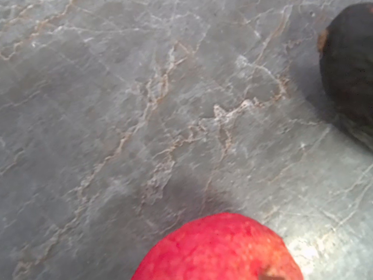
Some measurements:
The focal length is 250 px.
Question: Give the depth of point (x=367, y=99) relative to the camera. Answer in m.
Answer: Point (x=367, y=99) sits about 0.083 metres away.

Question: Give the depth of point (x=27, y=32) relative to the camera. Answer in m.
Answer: Point (x=27, y=32) sits about 0.122 metres away.

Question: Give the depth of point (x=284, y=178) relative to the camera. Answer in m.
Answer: Point (x=284, y=178) sits about 0.112 metres away.

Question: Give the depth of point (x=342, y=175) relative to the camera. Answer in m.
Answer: Point (x=342, y=175) sits about 0.112 metres away.

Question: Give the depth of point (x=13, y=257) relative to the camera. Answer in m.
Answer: Point (x=13, y=257) sits about 0.108 metres away.

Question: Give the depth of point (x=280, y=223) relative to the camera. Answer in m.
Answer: Point (x=280, y=223) sits about 0.109 metres away.

